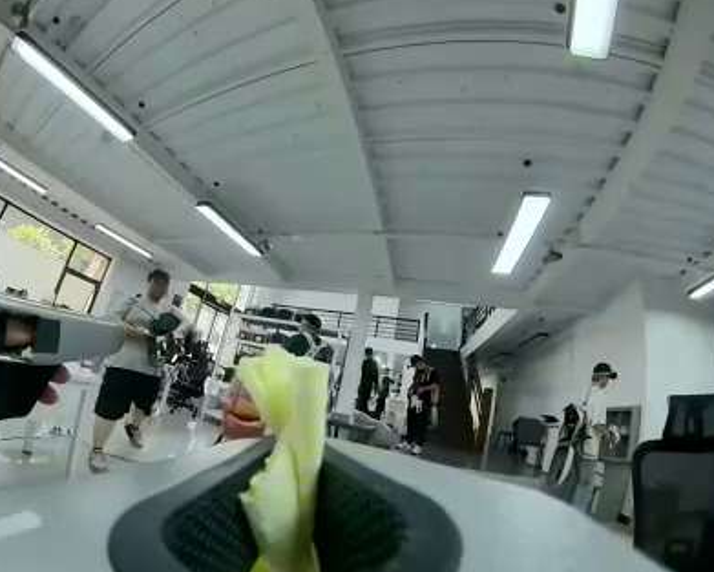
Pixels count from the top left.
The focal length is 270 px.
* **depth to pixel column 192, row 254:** 450.3 cm.
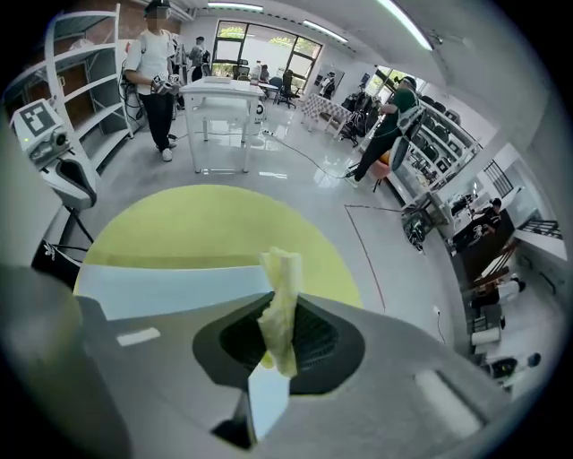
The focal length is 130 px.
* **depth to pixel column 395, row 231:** 168.6 cm.
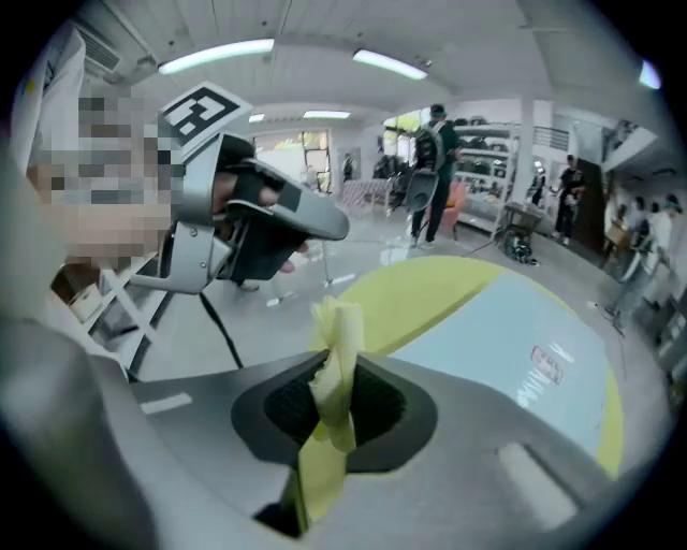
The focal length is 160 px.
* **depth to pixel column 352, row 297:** 29.7 cm.
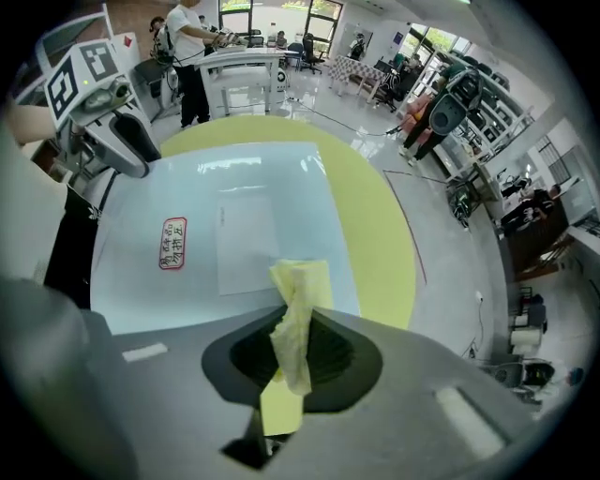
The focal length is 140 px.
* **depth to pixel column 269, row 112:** 143.3 cm.
